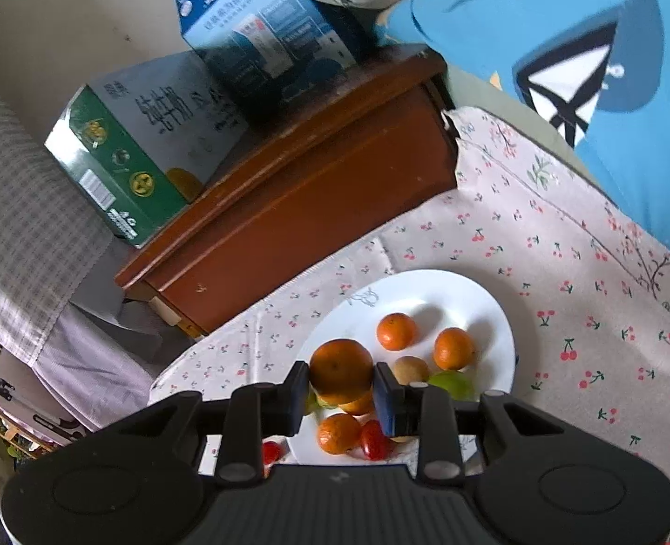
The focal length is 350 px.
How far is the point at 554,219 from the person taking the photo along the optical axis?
0.229 m

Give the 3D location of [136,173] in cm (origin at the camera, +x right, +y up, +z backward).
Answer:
(-22.4, 11.4, -33.4)

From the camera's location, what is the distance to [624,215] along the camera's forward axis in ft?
0.449

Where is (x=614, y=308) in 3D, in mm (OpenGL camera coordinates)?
(195, -23, -183)

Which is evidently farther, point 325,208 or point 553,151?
point 325,208

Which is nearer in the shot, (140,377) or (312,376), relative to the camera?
(312,376)

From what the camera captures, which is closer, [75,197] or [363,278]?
[363,278]

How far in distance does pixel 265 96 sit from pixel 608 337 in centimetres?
58.8

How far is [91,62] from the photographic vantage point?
0.552 meters

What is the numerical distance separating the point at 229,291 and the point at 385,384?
38.3 centimetres

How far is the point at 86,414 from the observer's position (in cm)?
58.1

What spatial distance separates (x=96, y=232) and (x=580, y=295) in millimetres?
839

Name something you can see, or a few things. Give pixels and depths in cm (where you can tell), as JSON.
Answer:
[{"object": "blue shirt", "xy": [623, 91]}, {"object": "plate", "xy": [450, 292], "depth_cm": 28.3}]

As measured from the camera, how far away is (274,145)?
33.4 centimetres

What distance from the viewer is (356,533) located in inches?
1.58

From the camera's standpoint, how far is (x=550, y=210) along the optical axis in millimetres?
230

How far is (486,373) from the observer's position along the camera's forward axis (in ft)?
0.709
